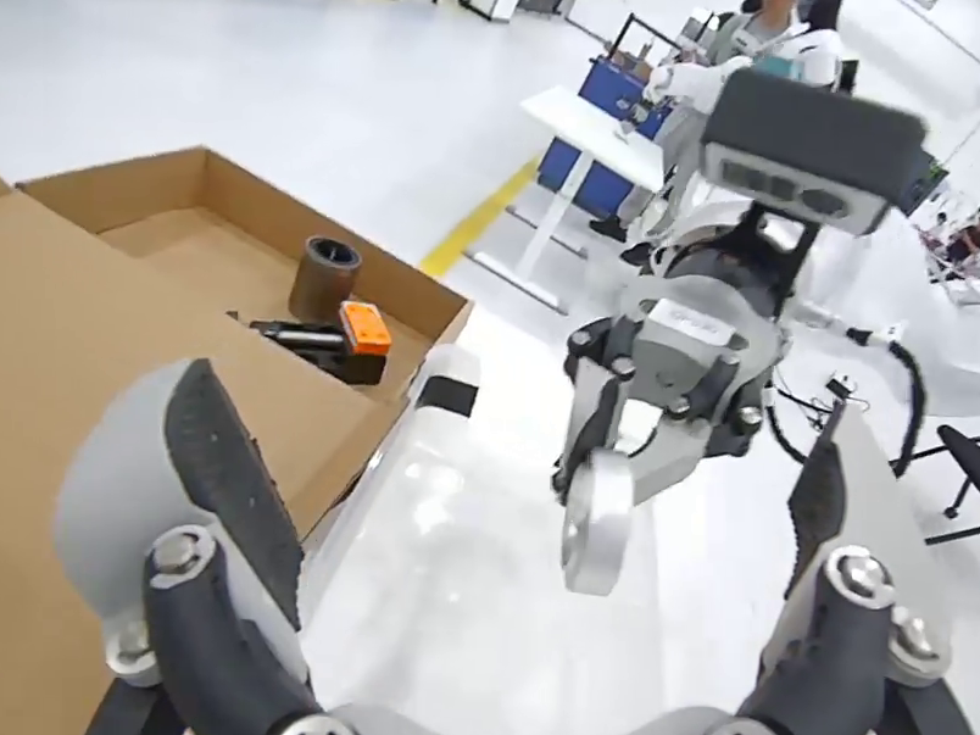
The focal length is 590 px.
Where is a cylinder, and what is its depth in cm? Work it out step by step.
Location: (330, 265)
Endpoints: (296, 273), (353, 291)
Size in pixels = √((353 - 296)² + (291 - 273)²) = 60 px
True size ≈ 5.3 cm
Distance = focal length · true size / size in pixels = 590 · 5.3 / 60 = 52.1 cm
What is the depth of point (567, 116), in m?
2.125
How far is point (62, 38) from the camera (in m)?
2.132
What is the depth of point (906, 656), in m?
0.079
